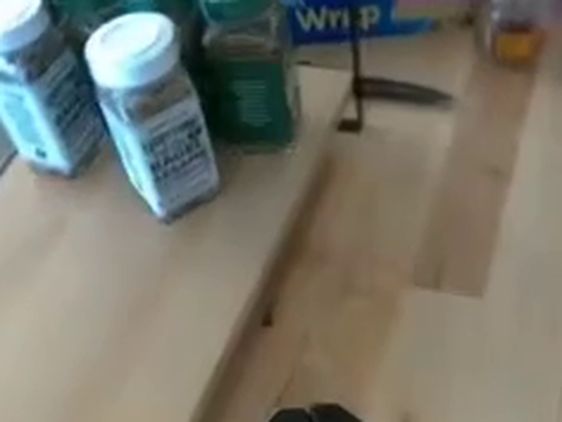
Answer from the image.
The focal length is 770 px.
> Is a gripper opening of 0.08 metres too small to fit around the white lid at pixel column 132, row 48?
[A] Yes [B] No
[B]
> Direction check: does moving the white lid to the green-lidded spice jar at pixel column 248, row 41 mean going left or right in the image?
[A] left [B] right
[B]
